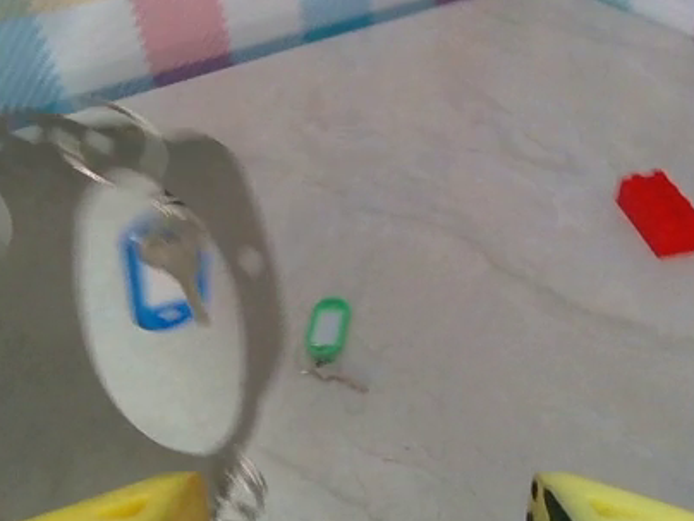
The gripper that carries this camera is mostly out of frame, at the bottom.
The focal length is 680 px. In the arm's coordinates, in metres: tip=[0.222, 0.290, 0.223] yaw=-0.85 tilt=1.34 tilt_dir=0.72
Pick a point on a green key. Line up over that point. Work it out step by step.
Green key: at (327, 327)
Spot straight below the gripper: below the image
Gap right in the image ≈ -0.026 m
Gap up in the image ≈ 0.229 m
Image right, in the arm's axes = (cos(yaw), sin(yaw)) = (cos(-0.85), sin(-0.85)) = (0.660, -0.751)
Image up, in the arm's axes = (-sin(yaw), cos(yaw)) = (0.751, 0.660)
Move = gap right × image right + gap up × image up = -0.026 × (0.660, -0.751) + 0.229 × (0.751, 0.660) = (0.155, 0.171) m
Target = tip + move = (0.222, 0.290) + (0.155, 0.171) = (0.377, 0.461) m
Length of the move = √(0.155² + 0.171²) = 0.231 m
Already lined up (within 0.02 m)? 0.231 ≥ 0.02, so no
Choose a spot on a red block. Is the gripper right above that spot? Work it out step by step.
Red block: at (660, 214)
Spot straight below the gripper: below the image
Gap right in the image ≈ 0.188 m
Gap up in the image ≈ 0.302 m
Image right, in the arm's axes = (cos(yaw), sin(yaw)) = (cos(-0.85), sin(-0.85)) = (0.660, -0.751)
Image up, in the arm's axes = (-sin(yaw), cos(yaw)) = (0.751, 0.660)
Move = gap right × image right + gap up × image up = 0.188 × (0.660, -0.751) + 0.302 × (0.751, 0.660) = (0.351, 0.058) m
Target = tip + move = (0.222, 0.290) + (0.351, 0.058) = (0.573, 0.348) m
Length of the move = √(0.351² + 0.058²) = 0.356 m
Lined up (within 0.02 m)? 0.356 ≥ 0.02, so no
